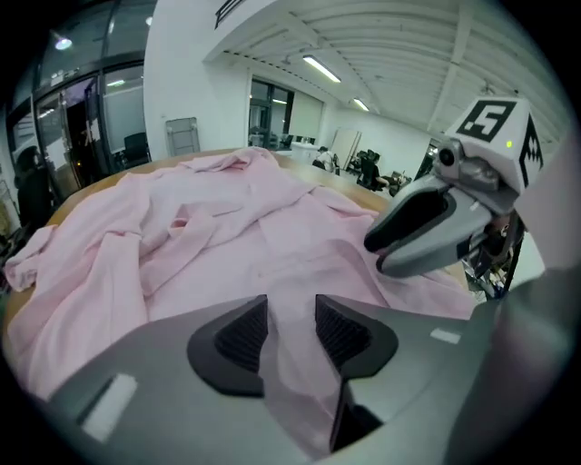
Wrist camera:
the surface at x=260, y=103 camera distance: 307.4 centimeters.
the surface at x=164, y=272 depth from viewpoint: 9.9 centimeters.
excess range of the surface at x=332, y=185 relative to the surface at x=292, y=267: 23.2 centimeters.
